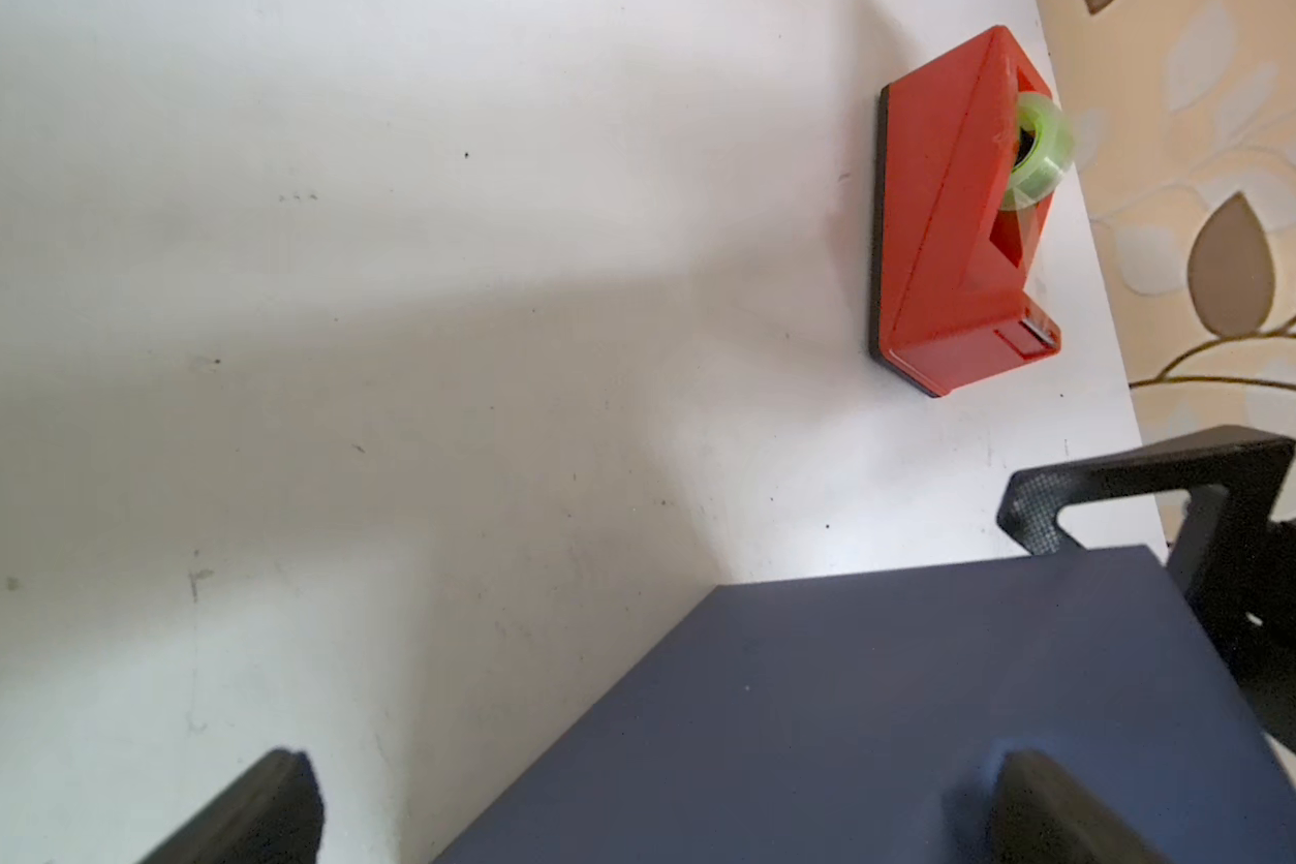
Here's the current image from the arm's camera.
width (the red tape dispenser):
7.8 centimetres
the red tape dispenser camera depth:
31.8 centimetres
